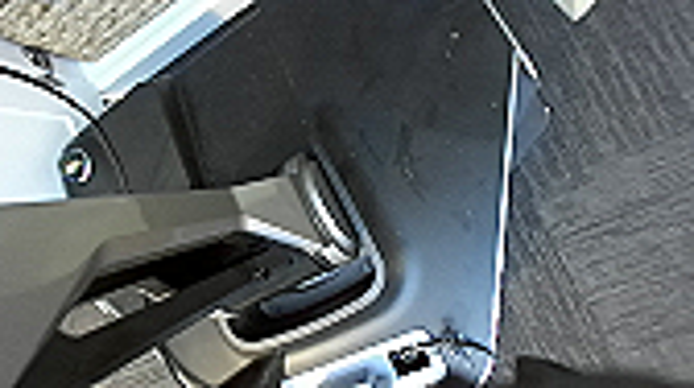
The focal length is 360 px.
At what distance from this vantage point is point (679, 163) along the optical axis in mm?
580

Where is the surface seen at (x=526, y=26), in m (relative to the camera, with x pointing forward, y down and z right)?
(0.626, -0.298, 0.331)

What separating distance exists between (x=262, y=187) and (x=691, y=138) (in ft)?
2.278

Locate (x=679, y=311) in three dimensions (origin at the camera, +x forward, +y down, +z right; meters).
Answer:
(0.590, 0.189, 0.565)

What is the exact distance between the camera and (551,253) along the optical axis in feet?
2.097

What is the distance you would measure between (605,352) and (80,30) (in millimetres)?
1129

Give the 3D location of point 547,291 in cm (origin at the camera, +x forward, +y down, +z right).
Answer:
(64.4, 16.8, 37.7)

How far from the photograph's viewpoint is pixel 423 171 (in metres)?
0.399

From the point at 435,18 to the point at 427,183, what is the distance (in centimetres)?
18.5

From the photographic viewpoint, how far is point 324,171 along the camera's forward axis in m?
0.397

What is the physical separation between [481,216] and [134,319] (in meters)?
0.326

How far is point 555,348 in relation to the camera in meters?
0.645

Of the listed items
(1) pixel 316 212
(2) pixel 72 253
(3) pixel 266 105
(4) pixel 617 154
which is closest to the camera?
(2) pixel 72 253

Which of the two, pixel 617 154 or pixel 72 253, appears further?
pixel 617 154

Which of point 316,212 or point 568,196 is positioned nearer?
point 316,212

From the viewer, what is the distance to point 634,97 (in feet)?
1.943

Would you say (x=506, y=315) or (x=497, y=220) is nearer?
(x=497, y=220)

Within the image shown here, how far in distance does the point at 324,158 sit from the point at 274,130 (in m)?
0.129

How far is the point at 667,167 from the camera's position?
1.919ft

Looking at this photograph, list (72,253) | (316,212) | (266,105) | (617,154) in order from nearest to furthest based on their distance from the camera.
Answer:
(72,253), (316,212), (266,105), (617,154)

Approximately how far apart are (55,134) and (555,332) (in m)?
0.992

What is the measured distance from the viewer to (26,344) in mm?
118

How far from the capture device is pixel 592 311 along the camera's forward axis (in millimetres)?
625
